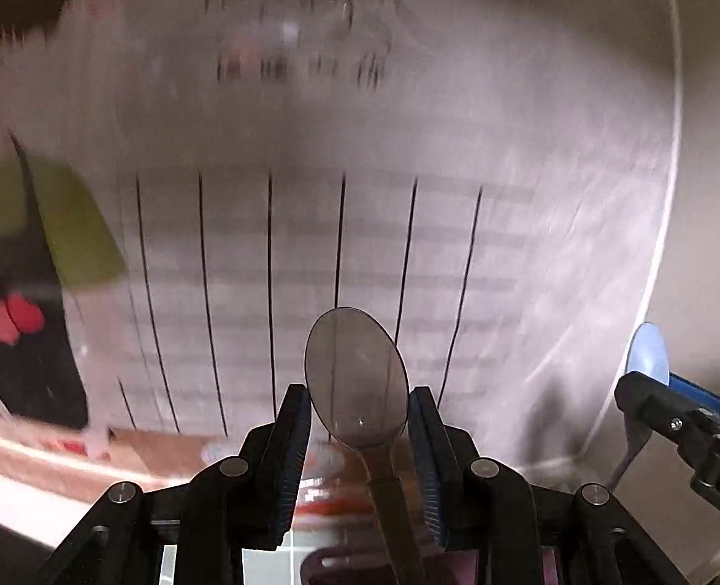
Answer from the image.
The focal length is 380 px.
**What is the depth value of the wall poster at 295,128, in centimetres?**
19.0

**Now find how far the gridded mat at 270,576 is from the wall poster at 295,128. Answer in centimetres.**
34.1

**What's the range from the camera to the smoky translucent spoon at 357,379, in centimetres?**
12.7

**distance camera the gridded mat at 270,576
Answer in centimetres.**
25.2

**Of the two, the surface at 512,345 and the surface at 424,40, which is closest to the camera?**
surface at 424,40

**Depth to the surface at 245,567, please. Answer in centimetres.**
25.6

